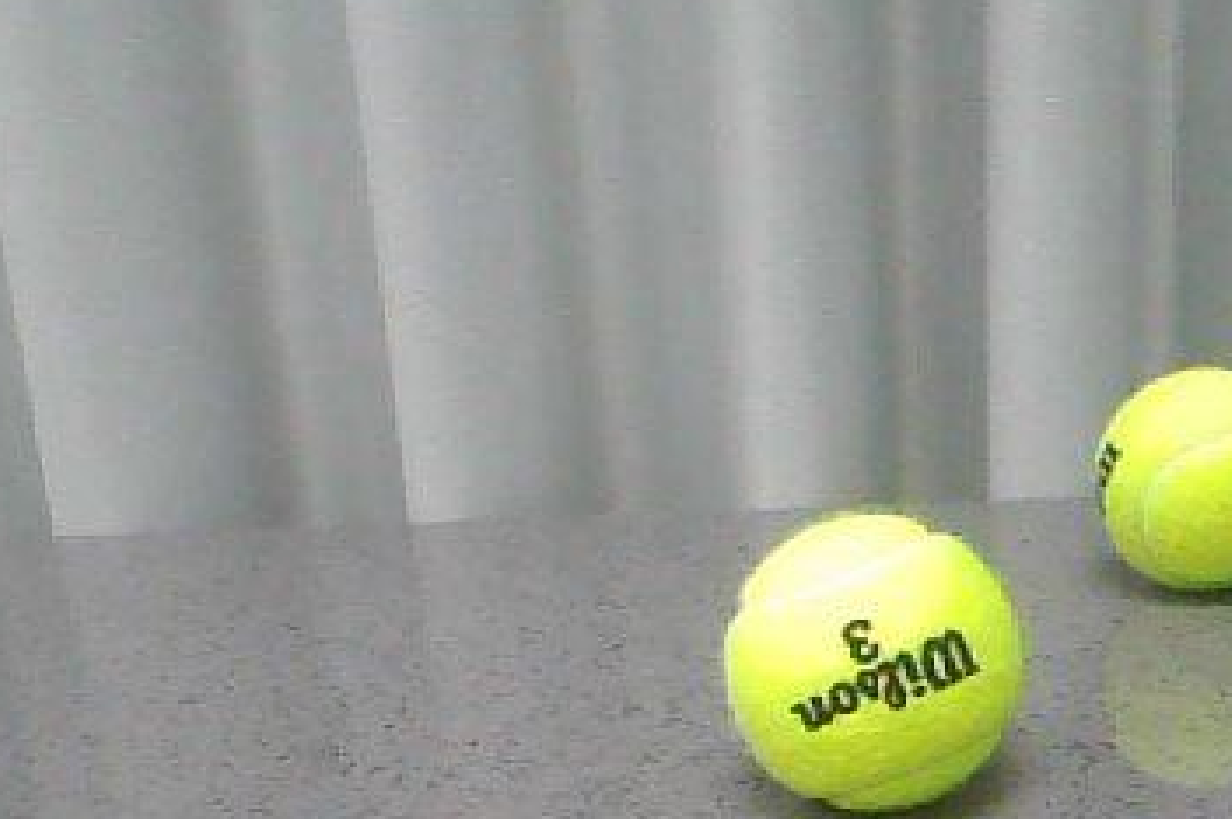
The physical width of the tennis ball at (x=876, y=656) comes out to 2.5 in.
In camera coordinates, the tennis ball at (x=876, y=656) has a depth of 14.3 in.
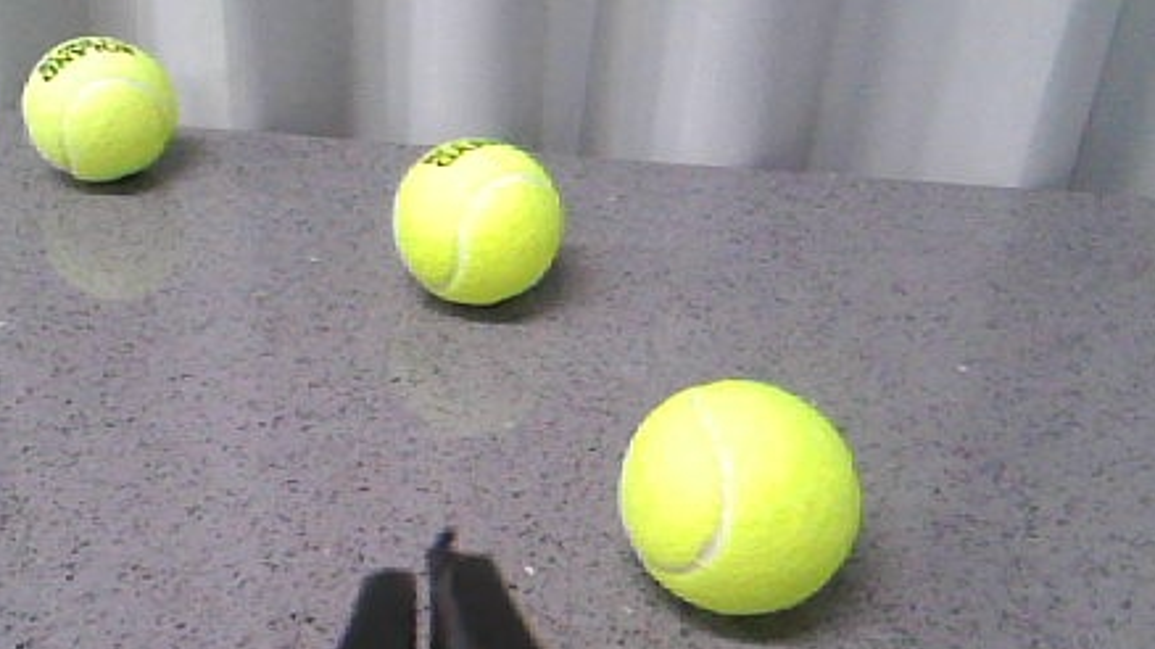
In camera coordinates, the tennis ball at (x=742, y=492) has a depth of 13.9 in.
